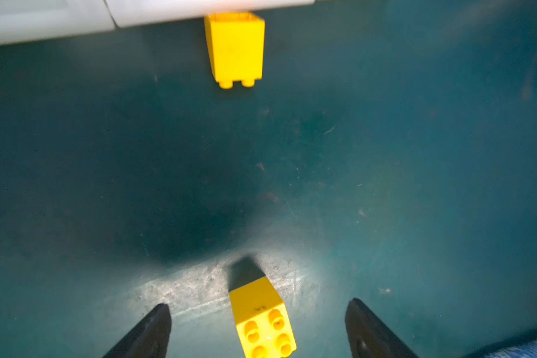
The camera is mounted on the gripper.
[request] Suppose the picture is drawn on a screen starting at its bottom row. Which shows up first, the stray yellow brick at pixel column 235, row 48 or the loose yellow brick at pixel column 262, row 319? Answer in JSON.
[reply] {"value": "the loose yellow brick"}
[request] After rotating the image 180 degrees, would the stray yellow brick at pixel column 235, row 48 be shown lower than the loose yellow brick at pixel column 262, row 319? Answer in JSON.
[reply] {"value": "yes"}
